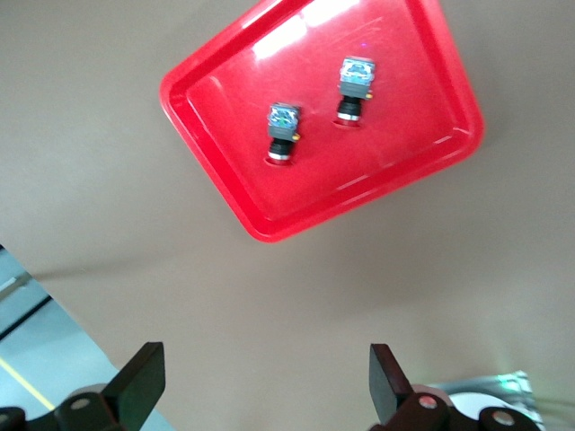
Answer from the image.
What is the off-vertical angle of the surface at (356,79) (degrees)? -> 87
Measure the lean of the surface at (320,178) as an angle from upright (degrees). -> 89
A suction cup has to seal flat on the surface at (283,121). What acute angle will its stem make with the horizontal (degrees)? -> 82
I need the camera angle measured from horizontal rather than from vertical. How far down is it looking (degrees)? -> 61
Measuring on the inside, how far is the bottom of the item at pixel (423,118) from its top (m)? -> 0.03
